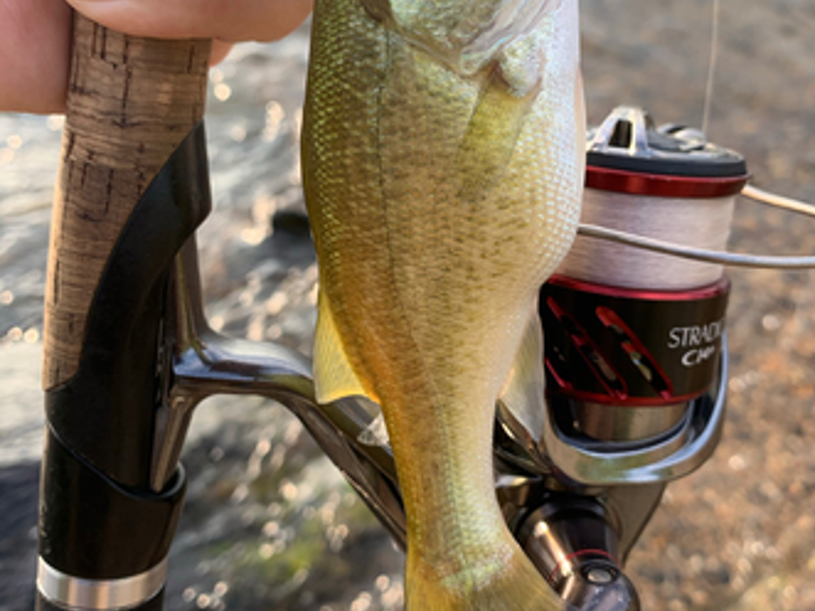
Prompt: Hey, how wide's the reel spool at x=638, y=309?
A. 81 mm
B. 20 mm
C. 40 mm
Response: C. 40 mm

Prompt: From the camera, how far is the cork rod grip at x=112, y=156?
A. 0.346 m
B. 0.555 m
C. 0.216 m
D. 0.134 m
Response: A. 0.346 m

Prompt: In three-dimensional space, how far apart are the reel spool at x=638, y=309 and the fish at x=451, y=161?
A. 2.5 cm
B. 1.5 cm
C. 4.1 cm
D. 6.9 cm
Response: D. 6.9 cm

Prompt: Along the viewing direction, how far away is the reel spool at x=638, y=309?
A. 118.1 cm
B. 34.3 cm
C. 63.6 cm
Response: B. 34.3 cm

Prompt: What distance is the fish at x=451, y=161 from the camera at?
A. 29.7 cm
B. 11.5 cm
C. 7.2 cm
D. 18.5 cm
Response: A. 29.7 cm

